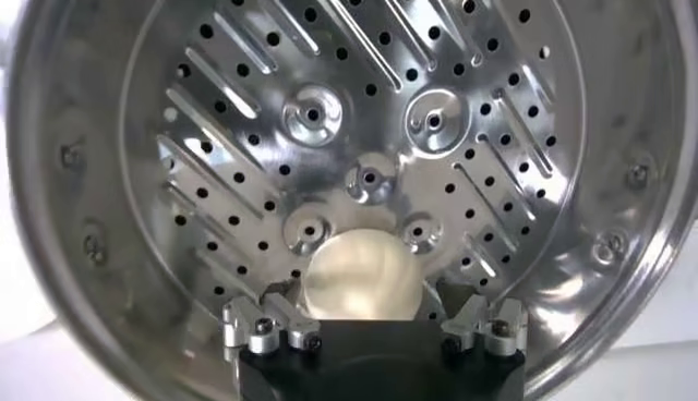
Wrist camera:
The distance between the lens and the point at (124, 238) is 0.200 m.
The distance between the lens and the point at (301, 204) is 0.227 m.
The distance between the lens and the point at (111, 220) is 0.190 m.
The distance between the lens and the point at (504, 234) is 0.252 m.
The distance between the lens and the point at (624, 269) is 0.199 m.
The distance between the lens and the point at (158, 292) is 0.219 m.
